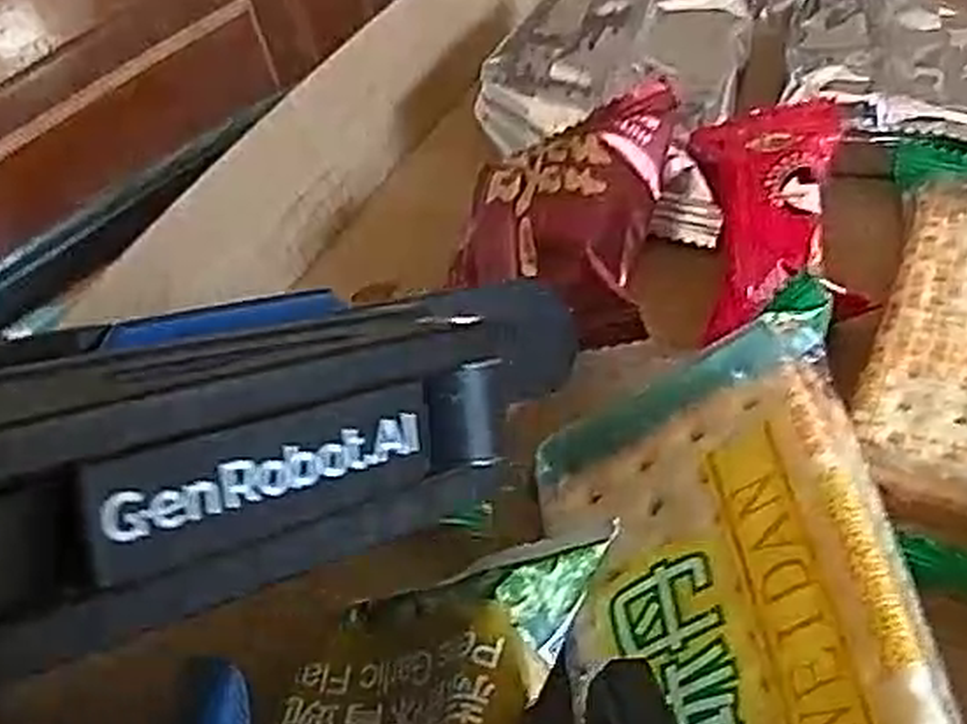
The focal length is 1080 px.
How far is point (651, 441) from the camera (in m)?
0.160
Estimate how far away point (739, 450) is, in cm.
14.7
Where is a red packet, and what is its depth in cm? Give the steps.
Location: (558, 211)
Endpoints: (476, 188), (652, 216)
Size in pixels = sqrt((652 - 476)^2 + (216 - 188)^2) = 178 px
True size: about 3.5 cm
Depth = focal length * true size / size in pixels = 1080 * 3.5 / 178 = 21.2 cm
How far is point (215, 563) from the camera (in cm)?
8.6
